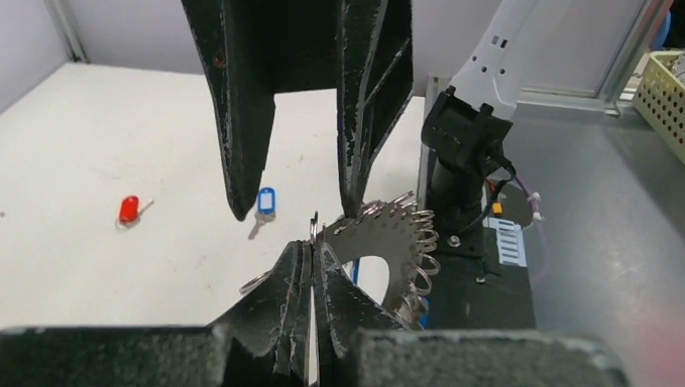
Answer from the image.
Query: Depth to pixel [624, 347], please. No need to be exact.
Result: about 44 cm
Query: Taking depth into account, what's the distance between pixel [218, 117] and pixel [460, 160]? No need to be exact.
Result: about 37 cm
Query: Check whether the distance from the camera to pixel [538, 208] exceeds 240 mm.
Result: yes
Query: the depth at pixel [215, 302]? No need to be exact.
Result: about 45 cm
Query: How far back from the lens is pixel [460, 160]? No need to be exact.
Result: about 48 cm
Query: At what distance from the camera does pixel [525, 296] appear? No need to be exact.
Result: about 47 cm
